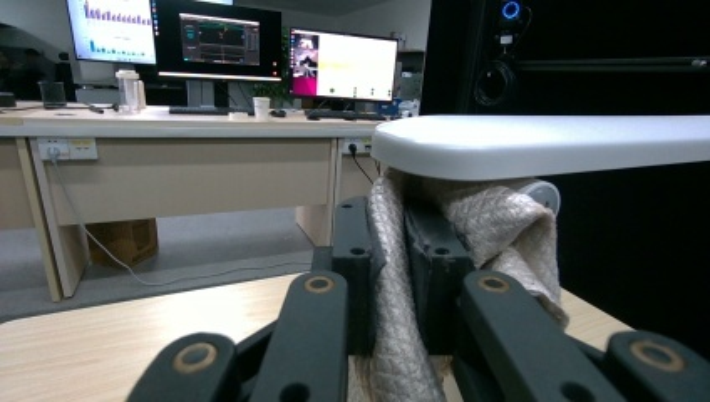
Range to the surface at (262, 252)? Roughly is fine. Close to 7 ft.
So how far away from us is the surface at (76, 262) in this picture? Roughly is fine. That's 5 ft.
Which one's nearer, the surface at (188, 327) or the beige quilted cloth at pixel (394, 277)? The beige quilted cloth at pixel (394, 277) is closest.
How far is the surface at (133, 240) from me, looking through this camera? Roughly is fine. The surface at (133, 240) sits about 6 ft away.
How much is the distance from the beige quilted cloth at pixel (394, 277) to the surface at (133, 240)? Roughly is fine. roughly 7 ft
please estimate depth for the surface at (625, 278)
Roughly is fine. The surface at (625, 278) sits about 4 ft away.
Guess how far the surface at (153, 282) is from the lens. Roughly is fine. It's about 6 ft away.
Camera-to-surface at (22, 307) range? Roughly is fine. Roughly 5 ft from the viewpoint.
